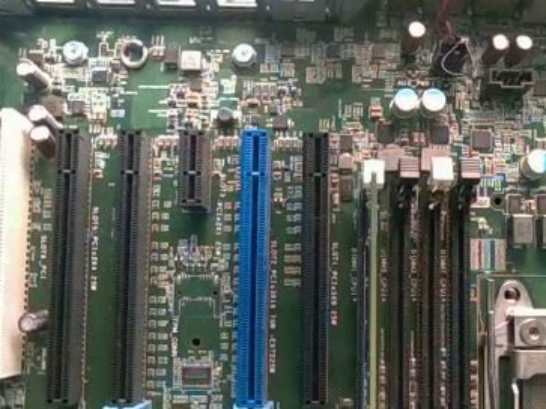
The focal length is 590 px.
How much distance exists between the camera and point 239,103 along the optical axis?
214 mm

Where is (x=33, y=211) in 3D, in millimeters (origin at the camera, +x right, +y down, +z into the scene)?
(-81, 3, 212)

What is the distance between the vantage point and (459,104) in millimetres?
207

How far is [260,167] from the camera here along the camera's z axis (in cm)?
20.0

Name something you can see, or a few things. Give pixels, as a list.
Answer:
- ram [375, 346]

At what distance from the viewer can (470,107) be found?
207 millimetres

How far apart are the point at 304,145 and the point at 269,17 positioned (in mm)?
49

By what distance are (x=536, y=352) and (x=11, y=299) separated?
0.17 meters

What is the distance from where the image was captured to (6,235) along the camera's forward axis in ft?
0.66

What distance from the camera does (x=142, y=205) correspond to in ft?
0.67

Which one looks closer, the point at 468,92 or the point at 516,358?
the point at 516,358

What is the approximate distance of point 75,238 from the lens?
0.664ft

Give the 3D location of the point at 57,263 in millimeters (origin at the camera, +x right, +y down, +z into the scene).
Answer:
(-70, 20, 201)

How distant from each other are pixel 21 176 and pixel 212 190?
63 mm

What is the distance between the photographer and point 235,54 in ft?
0.71

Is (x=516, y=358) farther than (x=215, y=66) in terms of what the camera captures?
No

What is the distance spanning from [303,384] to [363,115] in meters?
0.10
